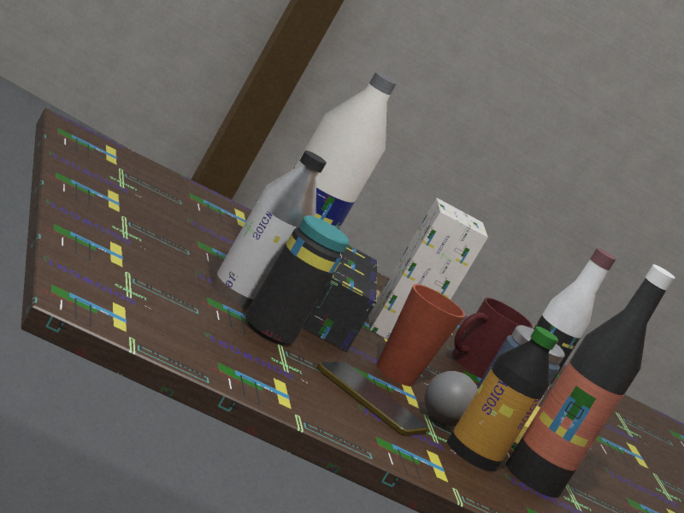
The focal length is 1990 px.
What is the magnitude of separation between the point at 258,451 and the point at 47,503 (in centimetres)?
82.9

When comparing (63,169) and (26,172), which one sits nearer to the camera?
(63,169)

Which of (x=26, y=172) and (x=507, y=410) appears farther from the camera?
(x=26, y=172)

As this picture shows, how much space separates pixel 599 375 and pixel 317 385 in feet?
1.093

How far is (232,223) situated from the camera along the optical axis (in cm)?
274.0

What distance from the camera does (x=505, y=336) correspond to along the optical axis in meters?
2.680

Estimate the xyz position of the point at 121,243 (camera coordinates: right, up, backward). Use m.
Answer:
(-0.266, 0.016, -2.400)

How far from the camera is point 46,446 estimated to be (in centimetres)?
369.7

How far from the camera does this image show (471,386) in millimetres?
2396

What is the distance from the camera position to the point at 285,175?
7.884 feet

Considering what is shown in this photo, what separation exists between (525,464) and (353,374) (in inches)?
9.13

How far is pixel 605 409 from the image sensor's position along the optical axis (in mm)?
2356

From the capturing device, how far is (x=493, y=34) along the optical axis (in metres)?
5.737

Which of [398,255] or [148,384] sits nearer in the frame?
[148,384]

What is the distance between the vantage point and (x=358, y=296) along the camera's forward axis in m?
2.460

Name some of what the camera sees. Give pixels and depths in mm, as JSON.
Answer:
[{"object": "cup", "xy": [418, 334], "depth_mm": 2454}, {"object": "bottle", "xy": [504, 403], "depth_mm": 2321}]

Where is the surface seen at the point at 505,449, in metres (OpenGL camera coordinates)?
(0.193, -0.228, -2.347)

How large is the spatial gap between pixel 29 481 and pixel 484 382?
55.37 inches
